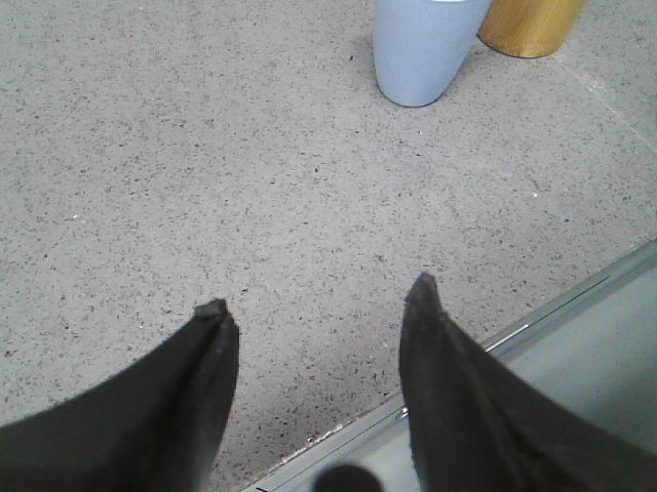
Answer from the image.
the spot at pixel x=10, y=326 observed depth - 12 inches
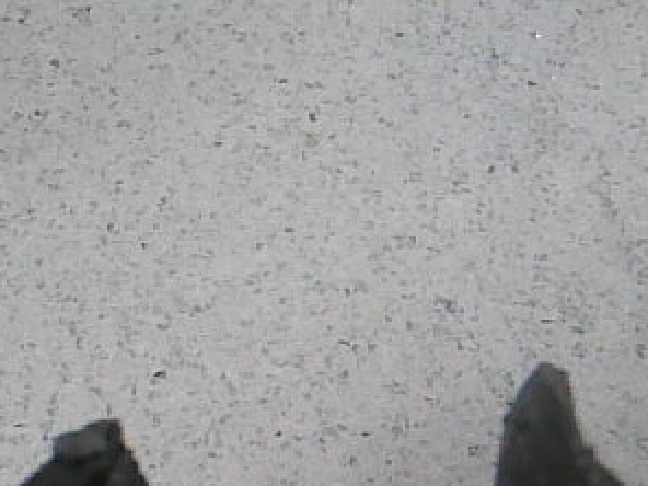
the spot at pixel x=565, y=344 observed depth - 13 inches
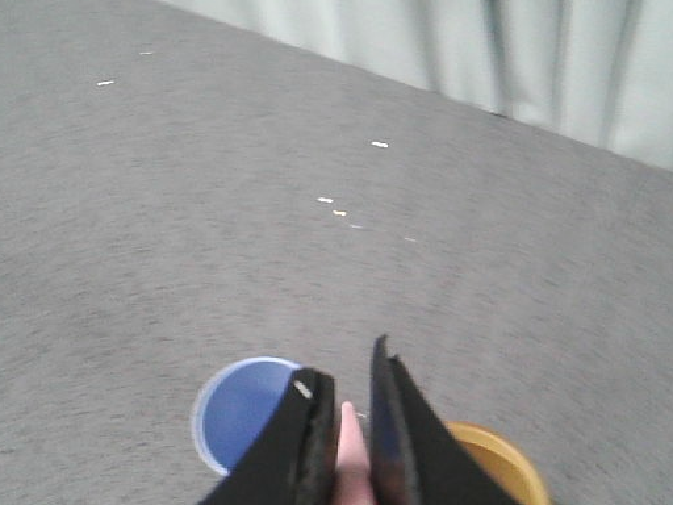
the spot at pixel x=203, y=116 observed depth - 29 inches
